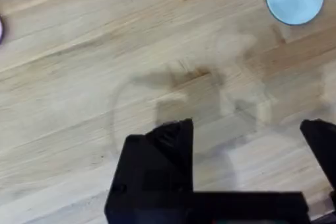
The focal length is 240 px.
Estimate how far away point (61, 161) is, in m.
0.456
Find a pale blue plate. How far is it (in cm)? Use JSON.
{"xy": [294, 2], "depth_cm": 47.0}
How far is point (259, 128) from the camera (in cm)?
48.0
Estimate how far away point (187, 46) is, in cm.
46.4
